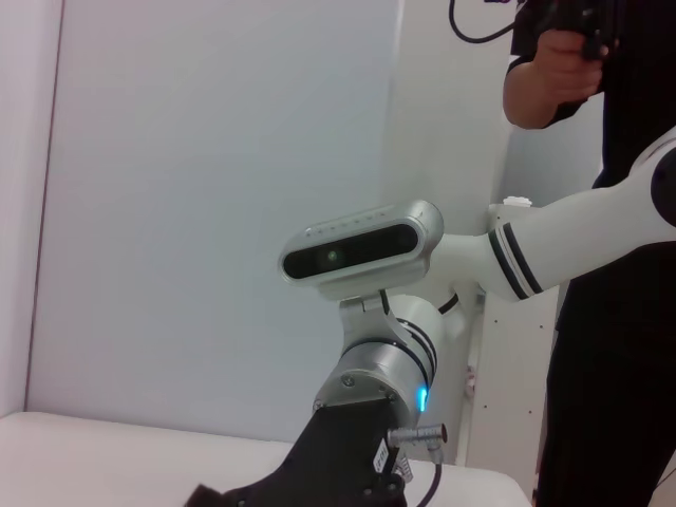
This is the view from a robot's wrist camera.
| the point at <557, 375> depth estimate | 102cm |
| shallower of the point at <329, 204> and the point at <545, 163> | The point at <329, 204> |
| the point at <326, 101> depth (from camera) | 75cm |
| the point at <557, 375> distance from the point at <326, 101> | 58cm |
